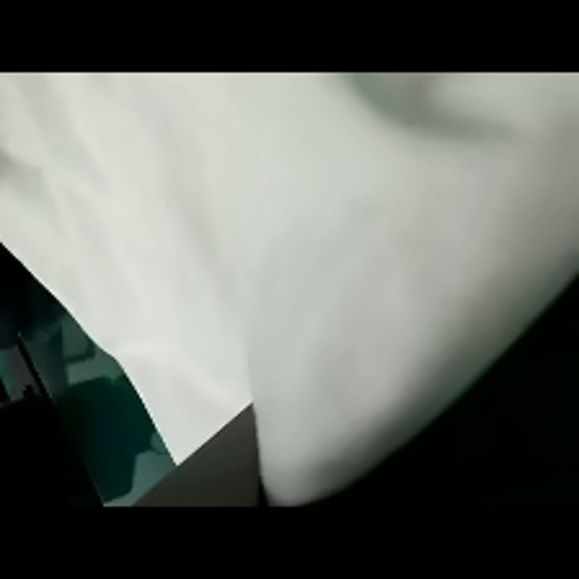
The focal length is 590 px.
1. How far does the point at x=192, y=463 lie from the point of view of this shot, in inches?
4.7 inches.
2. So how far away from us is the point at x=195, y=489 in this picture, in inches?
4.3 inches.
3. Tell me how far into the scene the point at x=205, y=466 sits, measured from the camera. (in inches)
4.7 inches.
4. How far are the point at x=223, y=435 and the point at x=205, y=456 from each other, in inches?
0.5 inches.
